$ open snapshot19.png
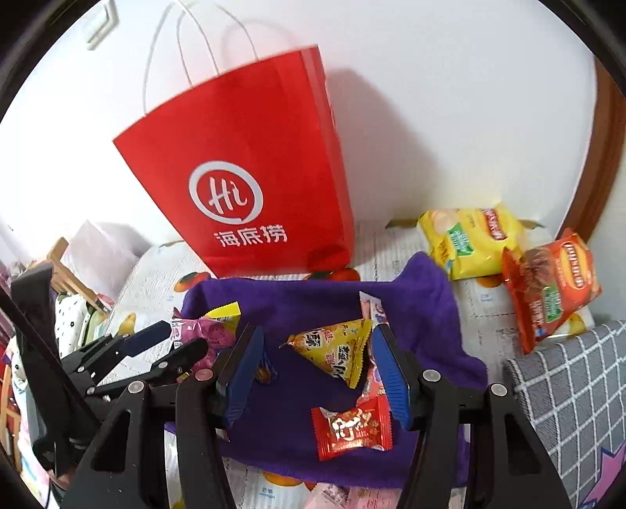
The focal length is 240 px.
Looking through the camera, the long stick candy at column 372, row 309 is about 0.243 m away.
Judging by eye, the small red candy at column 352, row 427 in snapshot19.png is 0.176 m from the camera.
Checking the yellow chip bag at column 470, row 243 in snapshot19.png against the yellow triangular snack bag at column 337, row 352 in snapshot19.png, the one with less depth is the yellow triangular snack bag.
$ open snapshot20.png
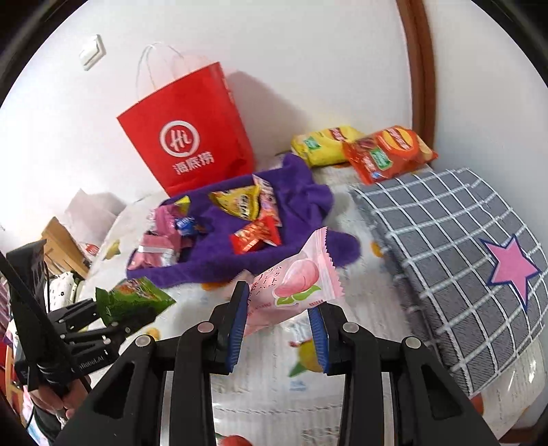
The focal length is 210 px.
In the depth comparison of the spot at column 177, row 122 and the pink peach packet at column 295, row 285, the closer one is the pink peach packet at column 295, row 285.
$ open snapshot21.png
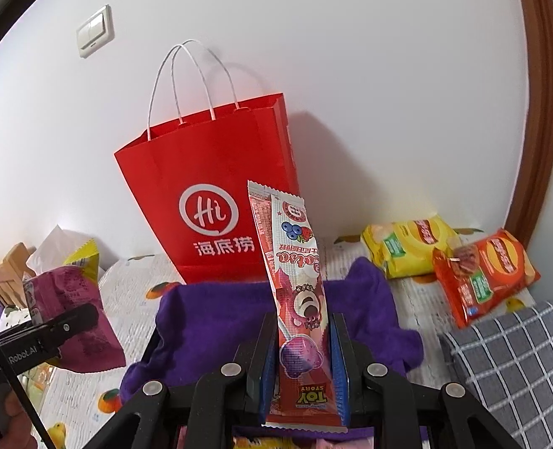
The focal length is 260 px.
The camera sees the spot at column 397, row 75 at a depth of 0.321 m.
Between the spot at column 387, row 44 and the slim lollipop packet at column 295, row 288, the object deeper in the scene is the spot at column 387, row 44.
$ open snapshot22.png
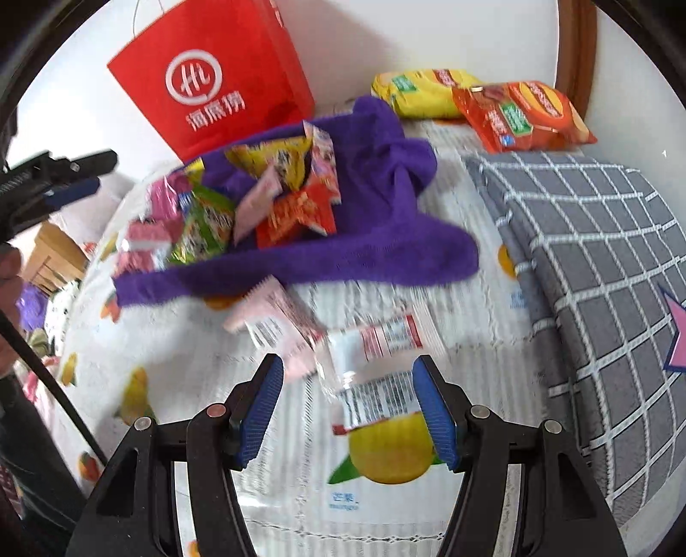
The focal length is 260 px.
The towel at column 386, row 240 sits 0.157 m from the camera.
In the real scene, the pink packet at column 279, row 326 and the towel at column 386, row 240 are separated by 0.087 m, point to point.
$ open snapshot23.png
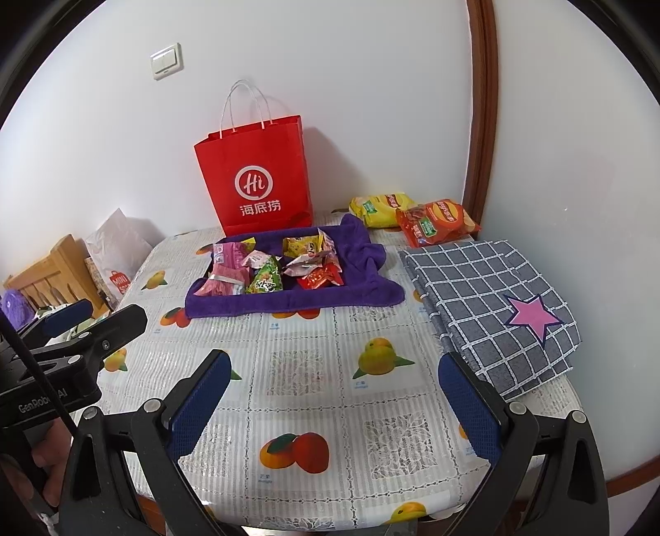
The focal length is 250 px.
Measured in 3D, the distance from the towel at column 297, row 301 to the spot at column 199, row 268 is 0.298 m.
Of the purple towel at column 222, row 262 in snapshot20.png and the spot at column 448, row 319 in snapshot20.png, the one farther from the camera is the purple towel at column 222, row 262 in snapshot20.png.
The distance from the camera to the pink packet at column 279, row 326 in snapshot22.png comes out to 0.166 m.
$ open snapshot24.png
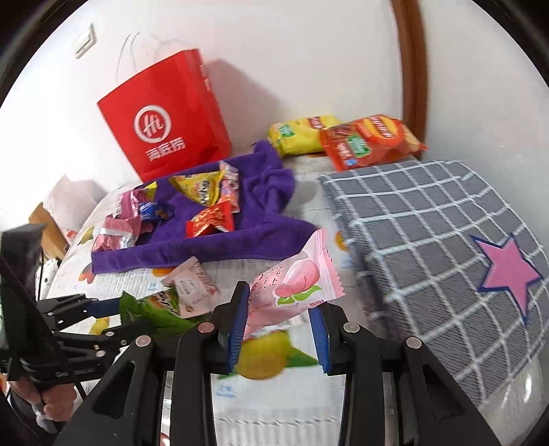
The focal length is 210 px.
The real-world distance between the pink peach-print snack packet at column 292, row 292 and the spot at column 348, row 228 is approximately 0.135 m.
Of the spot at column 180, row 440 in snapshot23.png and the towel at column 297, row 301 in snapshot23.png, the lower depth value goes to the spot at column 180, row 440 in snapshot23.png.
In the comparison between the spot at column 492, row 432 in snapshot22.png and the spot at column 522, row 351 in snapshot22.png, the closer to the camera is the spot at column 492, row 432 in snapshot22.png.
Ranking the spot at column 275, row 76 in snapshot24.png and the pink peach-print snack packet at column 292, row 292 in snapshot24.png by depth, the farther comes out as the spot at column 275, row 76 in snapshot24.png.
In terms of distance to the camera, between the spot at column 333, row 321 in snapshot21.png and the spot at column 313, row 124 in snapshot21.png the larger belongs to the spot at column 313, row 124 in snapshot21.png.
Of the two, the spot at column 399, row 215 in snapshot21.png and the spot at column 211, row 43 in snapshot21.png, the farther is the spot at column 399, row 215 in snapshot21.png.
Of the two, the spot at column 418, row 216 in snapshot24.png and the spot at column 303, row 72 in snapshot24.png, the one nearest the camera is the spot at column 418, row 216 in snapshot24.png.
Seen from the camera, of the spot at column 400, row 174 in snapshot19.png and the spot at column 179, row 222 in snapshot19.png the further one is the spot at column 400, row 174 in snapshot19.png.
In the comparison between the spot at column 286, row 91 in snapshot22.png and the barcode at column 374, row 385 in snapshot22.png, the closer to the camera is the barcode at column 374, row 385 in snapshot22.png.
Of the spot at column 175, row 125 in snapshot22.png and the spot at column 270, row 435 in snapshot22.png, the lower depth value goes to the spot at column 270, row 435 in snapshot22.png.
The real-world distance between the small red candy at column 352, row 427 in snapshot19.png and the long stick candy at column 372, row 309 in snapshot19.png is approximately 0.120 m.
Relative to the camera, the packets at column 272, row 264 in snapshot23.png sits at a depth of 0.431 m.
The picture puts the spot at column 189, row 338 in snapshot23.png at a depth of 0.385 m.
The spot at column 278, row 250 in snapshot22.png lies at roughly 0.173 m from the camera.
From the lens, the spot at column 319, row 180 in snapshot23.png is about 0.643 m away.
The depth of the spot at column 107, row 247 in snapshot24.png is 0.259 m.
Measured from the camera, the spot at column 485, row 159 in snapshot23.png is 0.560 m away.
